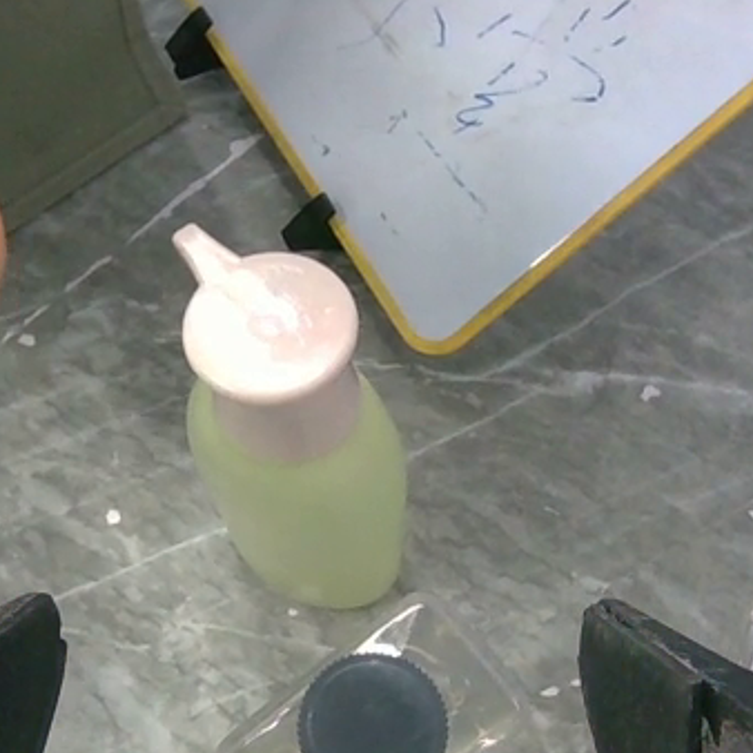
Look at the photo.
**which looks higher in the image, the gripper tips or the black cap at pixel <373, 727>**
the gripper tips

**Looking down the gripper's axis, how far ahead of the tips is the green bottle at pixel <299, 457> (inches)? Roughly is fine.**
4 in

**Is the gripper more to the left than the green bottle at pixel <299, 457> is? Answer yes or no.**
no

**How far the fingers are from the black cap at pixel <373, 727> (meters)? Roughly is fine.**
0.06 m

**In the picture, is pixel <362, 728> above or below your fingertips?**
below

